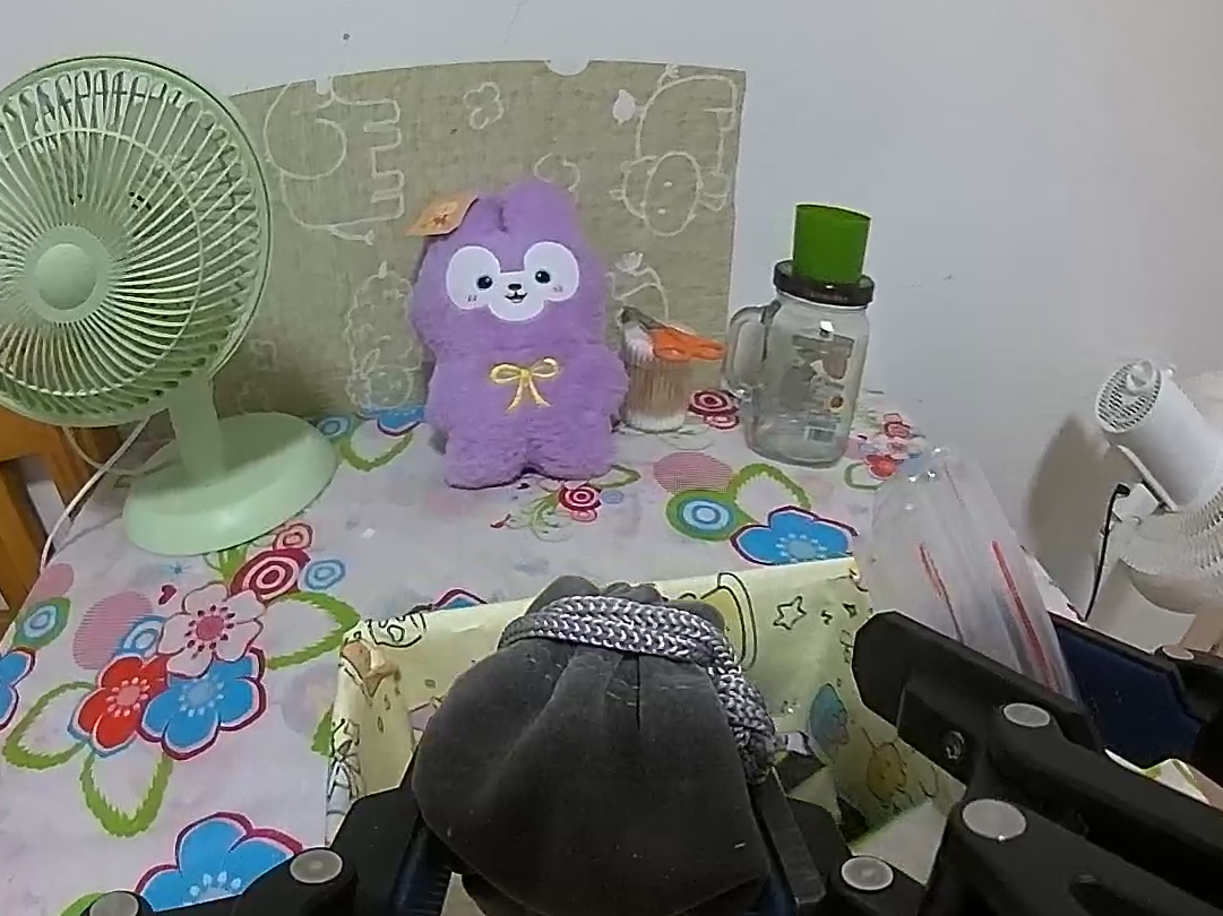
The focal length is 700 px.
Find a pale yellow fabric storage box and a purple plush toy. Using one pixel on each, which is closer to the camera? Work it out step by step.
Pale yellow fabric storage box: pixel (376, 673), depth ≈ 22.0 cm
Purple plush toy: pixel (517, 339), depth ≈ 43.3 cm
Depths: 22.0 < 43.3
Closer to the camera: pale yellow fabric storage box
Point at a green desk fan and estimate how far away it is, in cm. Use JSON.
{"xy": [98, 277], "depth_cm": 25.9}
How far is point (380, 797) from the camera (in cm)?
9.6
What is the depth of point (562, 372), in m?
0.444
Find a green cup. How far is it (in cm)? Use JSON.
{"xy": [829, 247], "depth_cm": 40.4}
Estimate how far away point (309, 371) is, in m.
0.540
